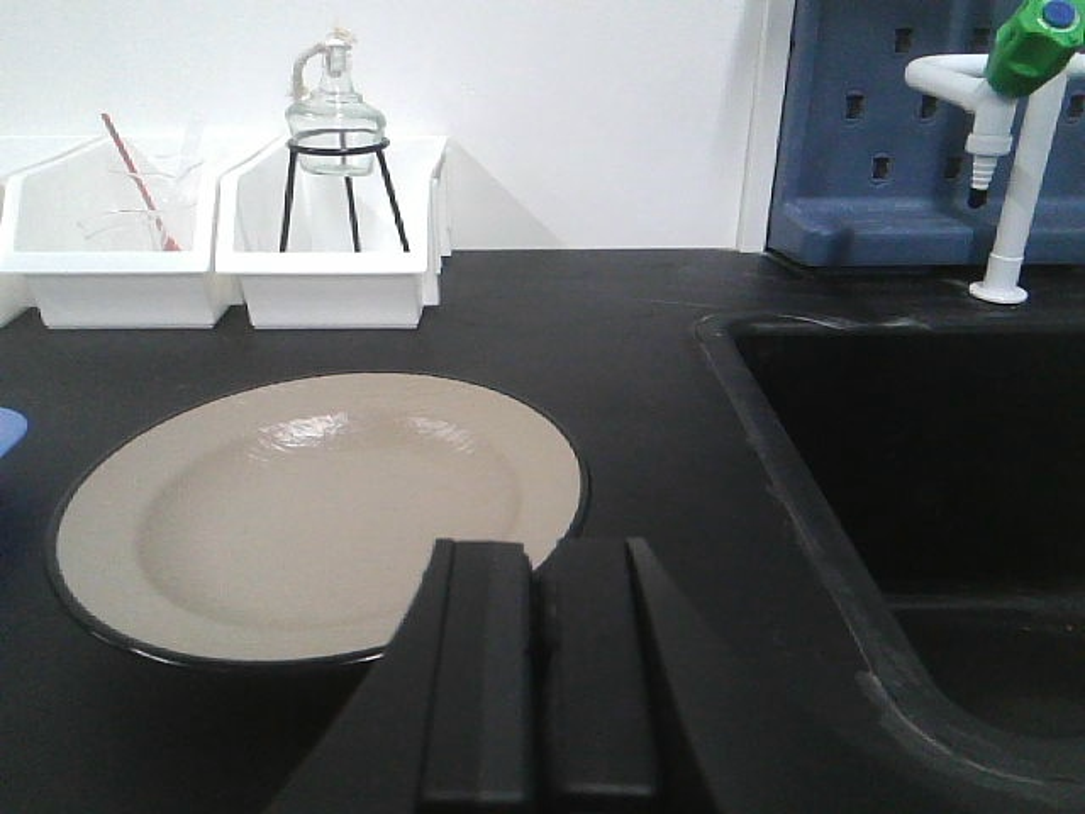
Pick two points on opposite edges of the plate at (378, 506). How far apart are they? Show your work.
Actual size ≈ 21.3 cm
Edge pixels: (57, 563), (578, 472)
Size in the image = √((578 - 57)² + (563 - 472)²) = 529 px
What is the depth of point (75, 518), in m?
0.35
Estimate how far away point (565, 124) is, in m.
0.81
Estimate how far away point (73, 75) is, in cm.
76.7
